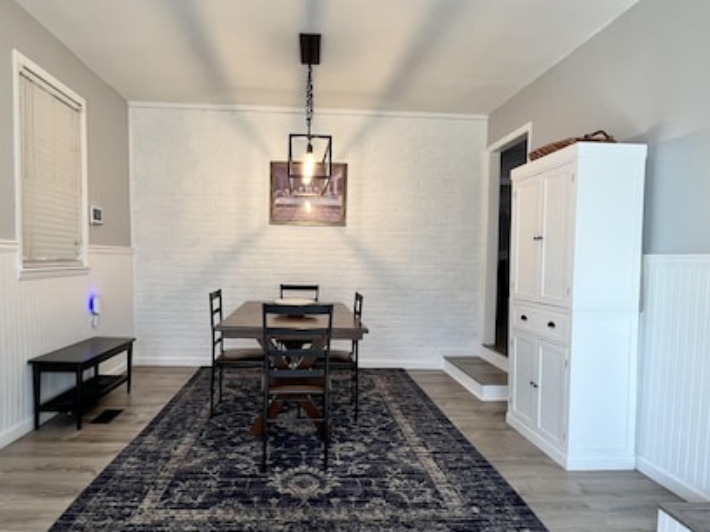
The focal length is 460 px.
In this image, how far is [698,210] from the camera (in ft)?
8.06

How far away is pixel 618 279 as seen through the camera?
2737mm

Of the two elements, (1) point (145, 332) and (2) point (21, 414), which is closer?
(2) point (21, 414)

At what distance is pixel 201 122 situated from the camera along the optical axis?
4.80 meters

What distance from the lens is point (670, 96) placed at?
263cm

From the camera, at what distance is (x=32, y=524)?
6.28 feet

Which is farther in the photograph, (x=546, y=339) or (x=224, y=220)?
(x=224, y=220)

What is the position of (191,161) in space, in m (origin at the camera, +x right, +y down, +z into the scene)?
(-1.75, -1.10, 4.80)

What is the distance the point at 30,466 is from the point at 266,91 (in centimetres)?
351

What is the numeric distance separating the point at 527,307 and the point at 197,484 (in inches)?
93.1

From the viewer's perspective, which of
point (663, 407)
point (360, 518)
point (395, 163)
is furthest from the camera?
point (395, 163)

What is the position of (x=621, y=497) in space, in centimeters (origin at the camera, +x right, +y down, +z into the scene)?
(134, 118, 242)

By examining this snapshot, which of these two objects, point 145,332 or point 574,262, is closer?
point 574,262

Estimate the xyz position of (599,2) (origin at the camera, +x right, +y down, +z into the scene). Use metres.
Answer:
(1.45, -1.57, 2.93)

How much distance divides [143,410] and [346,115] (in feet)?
11.3

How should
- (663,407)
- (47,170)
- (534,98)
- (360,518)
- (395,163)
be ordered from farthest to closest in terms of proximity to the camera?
(395,163) → (534,98) → (47,170) → (663,407) → (360,518)

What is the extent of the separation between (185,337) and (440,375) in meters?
2.75

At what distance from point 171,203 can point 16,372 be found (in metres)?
2.40

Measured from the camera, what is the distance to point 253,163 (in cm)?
487

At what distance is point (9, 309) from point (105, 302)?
1390 millimetres

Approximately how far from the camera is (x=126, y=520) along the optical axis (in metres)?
1.98

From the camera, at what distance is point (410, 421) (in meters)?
3.42

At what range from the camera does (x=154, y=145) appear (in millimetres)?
4752
